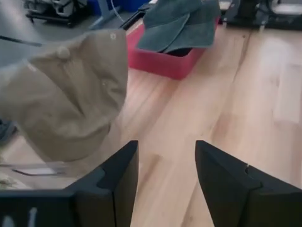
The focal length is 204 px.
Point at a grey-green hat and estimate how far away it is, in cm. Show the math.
Pixel: (179, 22)
Edges: (145, 26), (214, 26)
Size in pixels = 214 - 145 = 69 px
Physical size: about 17.7 cm
Depth = focal length * physical size / size in pixels = 204 * 17.7 / 69 = 52.3 cm
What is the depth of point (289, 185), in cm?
6.3
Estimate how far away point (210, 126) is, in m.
0.40
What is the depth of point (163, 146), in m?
0.38
